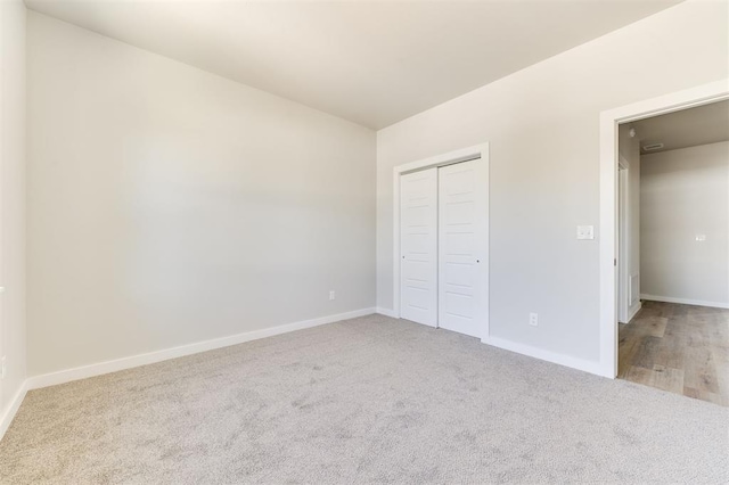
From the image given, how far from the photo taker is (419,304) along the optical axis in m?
4.14

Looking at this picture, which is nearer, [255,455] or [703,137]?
[255,455]

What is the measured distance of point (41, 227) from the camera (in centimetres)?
231

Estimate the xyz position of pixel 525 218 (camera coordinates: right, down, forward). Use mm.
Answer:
(1595, -242, 3016)

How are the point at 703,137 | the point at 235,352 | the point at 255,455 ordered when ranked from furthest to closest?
the point at 703,137
the point at 235,352
the point at 255,455

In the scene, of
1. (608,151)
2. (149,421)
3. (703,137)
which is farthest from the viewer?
(703,137)

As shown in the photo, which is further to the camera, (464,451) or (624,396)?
(624,396)

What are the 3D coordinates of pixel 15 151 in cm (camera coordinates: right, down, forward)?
(-235, -61, 205)

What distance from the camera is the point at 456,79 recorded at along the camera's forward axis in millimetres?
3174

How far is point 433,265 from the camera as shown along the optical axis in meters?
3.99

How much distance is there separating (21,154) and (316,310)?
296 centimetres

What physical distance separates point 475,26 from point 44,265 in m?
3.81

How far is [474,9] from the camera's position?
221 cm

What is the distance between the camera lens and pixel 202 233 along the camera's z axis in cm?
305

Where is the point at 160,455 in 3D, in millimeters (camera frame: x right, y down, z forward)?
(-1049, 1096, 1563)

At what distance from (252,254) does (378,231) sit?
1.96 meters

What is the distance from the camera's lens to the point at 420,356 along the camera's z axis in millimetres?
2922

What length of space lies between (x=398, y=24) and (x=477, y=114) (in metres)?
1.47

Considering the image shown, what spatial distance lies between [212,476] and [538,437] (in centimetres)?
170

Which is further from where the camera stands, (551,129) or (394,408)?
(551,129)

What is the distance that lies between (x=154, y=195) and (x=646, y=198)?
7.85m

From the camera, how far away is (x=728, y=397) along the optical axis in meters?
2.13

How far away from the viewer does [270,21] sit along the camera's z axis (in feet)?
7.64
